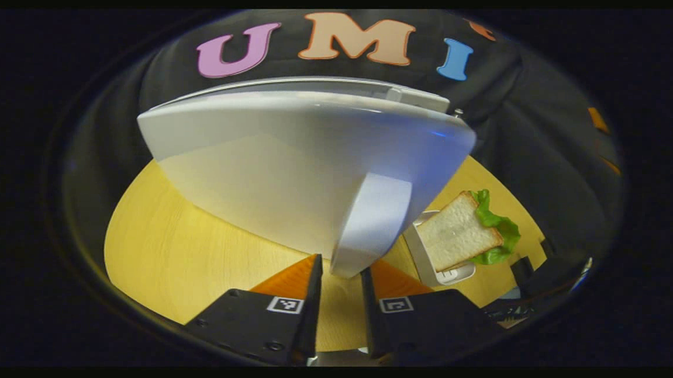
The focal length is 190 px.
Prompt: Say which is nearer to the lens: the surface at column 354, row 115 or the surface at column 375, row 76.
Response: the surface at column 354, row 115

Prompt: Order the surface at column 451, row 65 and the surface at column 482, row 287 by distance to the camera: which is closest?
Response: the surface at column 482, row 287

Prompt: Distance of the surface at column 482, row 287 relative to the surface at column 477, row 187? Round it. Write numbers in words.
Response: thirty-one centimetres

